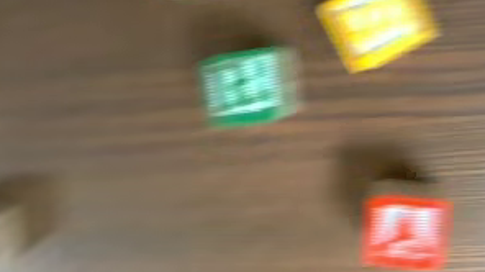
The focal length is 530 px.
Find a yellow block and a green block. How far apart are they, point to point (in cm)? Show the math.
Yellow block: at (379, 22), depth ≈ 20.9 cm
Green block: at (248, 77), depth ≈ 22.3 cm
Difference in the image plane ≈ 5.6 cm
Depth difference = 22.3 - 20.9 = 1.4 cm
Straight-line distance = √(difference in the image plane² + depth difference²) = √(5.6² + 1.4²) = 5.8 cm
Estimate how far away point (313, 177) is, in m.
0.257
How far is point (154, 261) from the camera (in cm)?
28.1
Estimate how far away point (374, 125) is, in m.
0.247
